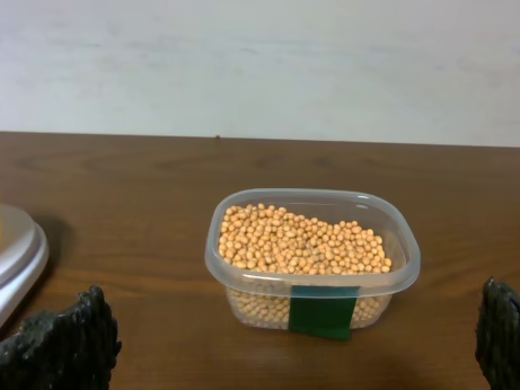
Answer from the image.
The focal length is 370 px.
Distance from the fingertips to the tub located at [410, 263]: 7in.
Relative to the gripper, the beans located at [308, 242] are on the right.
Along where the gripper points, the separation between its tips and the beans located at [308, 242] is 7in.
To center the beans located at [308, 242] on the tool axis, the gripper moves 1in to the right and 4in down.
